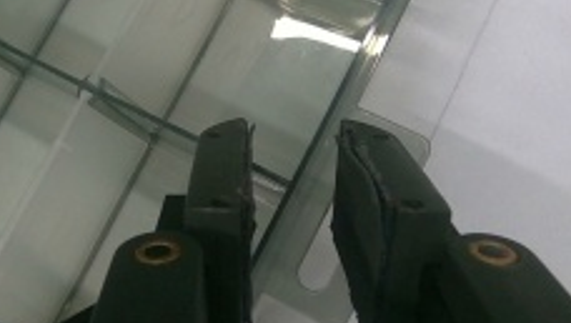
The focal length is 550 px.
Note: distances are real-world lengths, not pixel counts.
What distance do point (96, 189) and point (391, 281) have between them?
85mm

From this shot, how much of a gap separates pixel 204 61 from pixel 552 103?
93 millimetres

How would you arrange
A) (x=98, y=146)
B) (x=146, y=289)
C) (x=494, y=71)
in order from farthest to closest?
(x=494, y=71) → (x=98, y=146) → (x=146, y=289)

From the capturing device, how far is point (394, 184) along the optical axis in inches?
3.15

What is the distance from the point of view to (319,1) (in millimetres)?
154

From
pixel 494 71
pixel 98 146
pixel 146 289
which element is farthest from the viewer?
pixel 494 71

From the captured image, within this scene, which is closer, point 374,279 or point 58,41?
point 374,279

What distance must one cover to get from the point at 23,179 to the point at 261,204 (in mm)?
71

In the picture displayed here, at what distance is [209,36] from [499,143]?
8.3 cm

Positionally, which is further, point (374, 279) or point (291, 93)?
point (291, 93)

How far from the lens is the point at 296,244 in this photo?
13.7cm

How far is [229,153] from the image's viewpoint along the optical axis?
3.49 inches

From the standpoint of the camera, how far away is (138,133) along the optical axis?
0.461 ft

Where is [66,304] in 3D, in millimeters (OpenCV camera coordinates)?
(-60, 39, 144)

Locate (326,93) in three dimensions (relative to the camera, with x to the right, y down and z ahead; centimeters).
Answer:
(1.1, -1.8, 14.8)

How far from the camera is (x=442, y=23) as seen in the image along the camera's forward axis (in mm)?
149

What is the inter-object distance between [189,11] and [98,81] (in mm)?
35

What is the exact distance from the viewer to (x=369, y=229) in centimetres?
8.1

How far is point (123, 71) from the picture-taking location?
0.121m

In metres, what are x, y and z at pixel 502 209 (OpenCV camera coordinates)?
(0.054, 0.012, 0.139)

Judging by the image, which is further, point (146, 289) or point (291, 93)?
point (291, 93)

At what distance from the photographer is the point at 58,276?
0.443ft

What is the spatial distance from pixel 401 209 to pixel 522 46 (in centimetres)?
9.4
